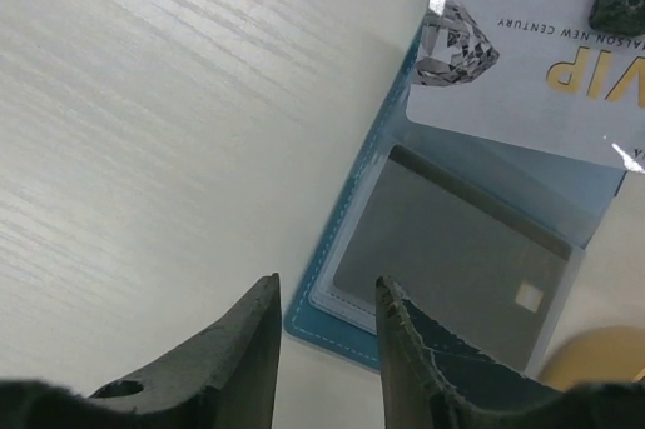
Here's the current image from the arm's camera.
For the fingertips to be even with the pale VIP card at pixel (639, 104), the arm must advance 3 centimeters.
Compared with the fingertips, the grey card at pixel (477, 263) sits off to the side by 5 centimeters right.
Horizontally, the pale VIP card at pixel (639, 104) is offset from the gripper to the right.
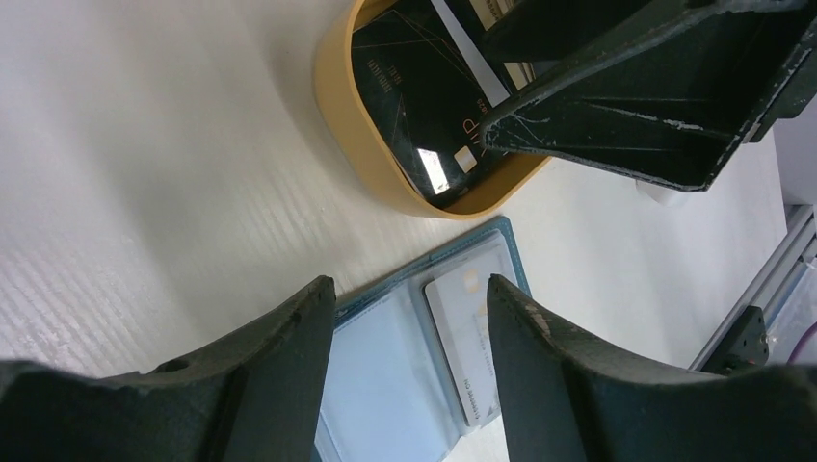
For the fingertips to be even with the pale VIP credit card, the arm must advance 3 centimeters.
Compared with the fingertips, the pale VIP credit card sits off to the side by 2 centimeters right.
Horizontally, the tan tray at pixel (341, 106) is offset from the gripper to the left.
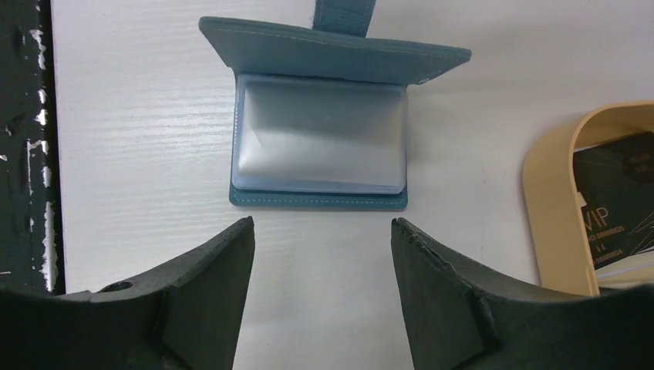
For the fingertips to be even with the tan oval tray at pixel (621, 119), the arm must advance 8 centimeters.
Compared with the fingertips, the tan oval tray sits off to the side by 18 centimeters right.
